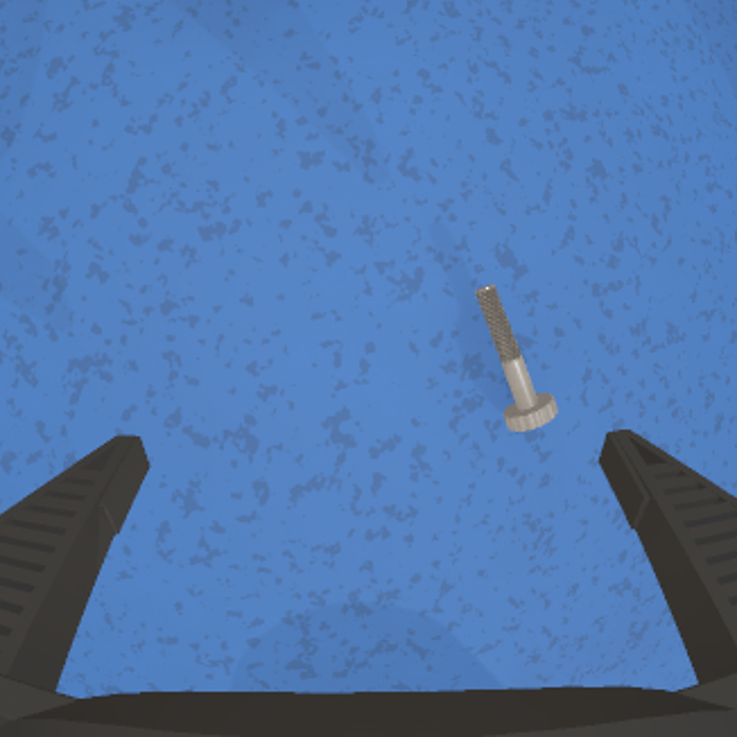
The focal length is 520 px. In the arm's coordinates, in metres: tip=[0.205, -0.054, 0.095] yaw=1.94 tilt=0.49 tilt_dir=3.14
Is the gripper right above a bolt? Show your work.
Bolt: at (527, 403)
Going straight down, the gripper lands at: (352, 428)
Offset right in the image: about 0.044 m
Offset up in the image: about 0.006 m
Image right, in the arm's axes = (cos(yaw), sin(yaw)) = (cos(1.94), sin(1.94)) = (-0.361, 0.933)
Image up, in the arm's axes = (-sin(yaw), cos(yaw)) = (-0.933, -0.361)
Move = offset right * image right + offset up * image up = 0.044 * (-0.361, 0.933) + 0.006 * (-0.933, -0.361) = (-0.021, 0.039) m
Target = tip + move = (0.205, -0.054) + (-0.021, 0.039) = (0.184, -0.015) m
Distance to move = sqrt((-0.021)^2 + 0.039^2) = 0.044 m
Lined up (within 0.02 m)? 0.044 >= 0.02, so no
